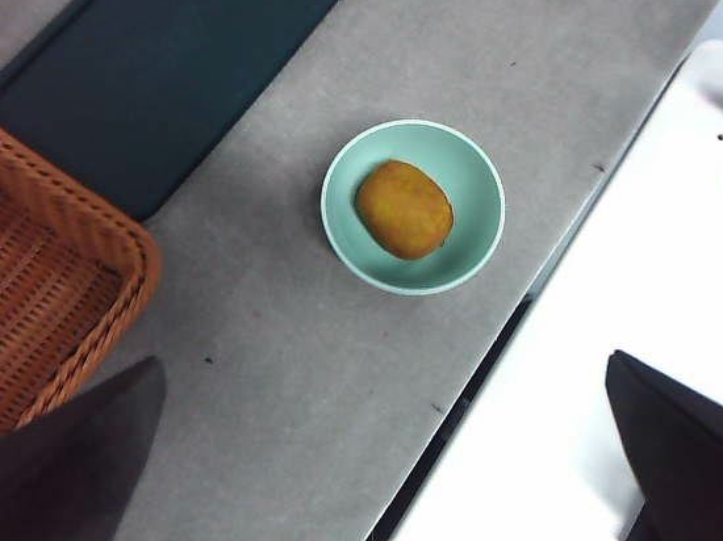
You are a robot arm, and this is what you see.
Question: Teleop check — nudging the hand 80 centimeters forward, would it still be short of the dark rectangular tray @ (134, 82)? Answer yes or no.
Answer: No.

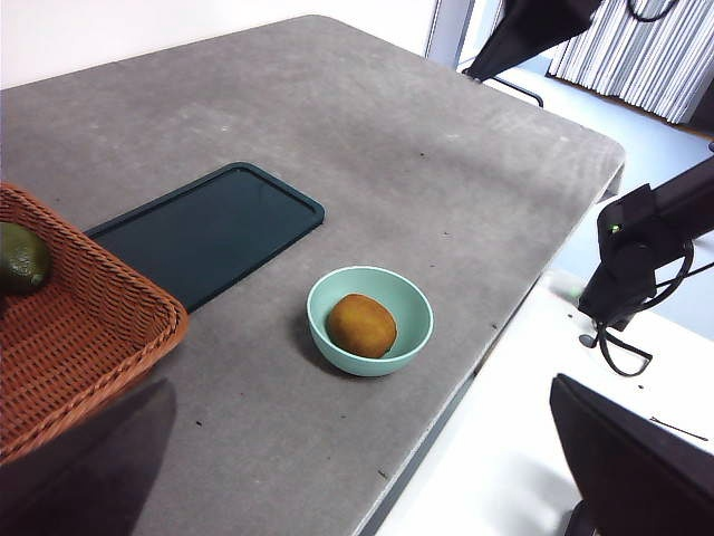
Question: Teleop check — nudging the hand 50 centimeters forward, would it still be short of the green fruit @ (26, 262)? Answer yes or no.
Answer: No.

